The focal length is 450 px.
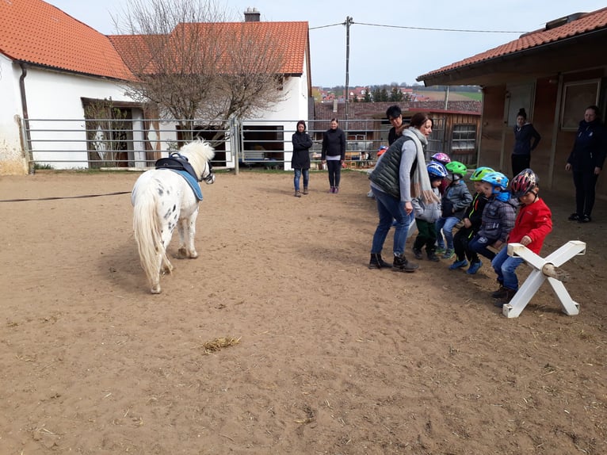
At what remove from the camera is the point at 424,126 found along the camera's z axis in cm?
469

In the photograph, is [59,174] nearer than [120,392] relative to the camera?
No

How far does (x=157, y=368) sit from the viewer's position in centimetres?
309

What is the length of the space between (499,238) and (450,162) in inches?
47.0

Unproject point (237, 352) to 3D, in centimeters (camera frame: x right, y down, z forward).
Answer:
(-48, 91, 331)

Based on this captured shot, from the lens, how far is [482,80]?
11.8 metres

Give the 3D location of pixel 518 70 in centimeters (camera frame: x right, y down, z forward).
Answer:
(416, -304, 877)

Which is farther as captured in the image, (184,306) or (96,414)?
(184,306)

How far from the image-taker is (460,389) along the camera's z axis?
281cm

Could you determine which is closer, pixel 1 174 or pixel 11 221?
pixel 11 221

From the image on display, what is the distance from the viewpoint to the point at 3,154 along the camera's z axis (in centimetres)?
1302

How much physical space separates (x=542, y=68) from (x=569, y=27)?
0.82m

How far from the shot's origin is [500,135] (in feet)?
41.8

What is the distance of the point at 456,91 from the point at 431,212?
69.1 m

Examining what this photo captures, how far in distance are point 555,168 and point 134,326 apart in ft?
31.7

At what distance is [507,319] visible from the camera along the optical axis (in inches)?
150

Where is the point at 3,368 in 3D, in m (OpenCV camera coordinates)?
(-2.05, 0.97, 3.10)

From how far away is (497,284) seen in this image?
4.66 m

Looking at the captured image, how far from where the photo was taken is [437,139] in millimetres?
15797

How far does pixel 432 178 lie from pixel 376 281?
1448 millimetres

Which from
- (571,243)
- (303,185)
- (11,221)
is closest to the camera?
(571,243)

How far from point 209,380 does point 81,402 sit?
2.50 ft

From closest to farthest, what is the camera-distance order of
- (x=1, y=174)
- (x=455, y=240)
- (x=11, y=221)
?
(x=455, y=240) < (x=11, y=221) < (x=1, y=174)
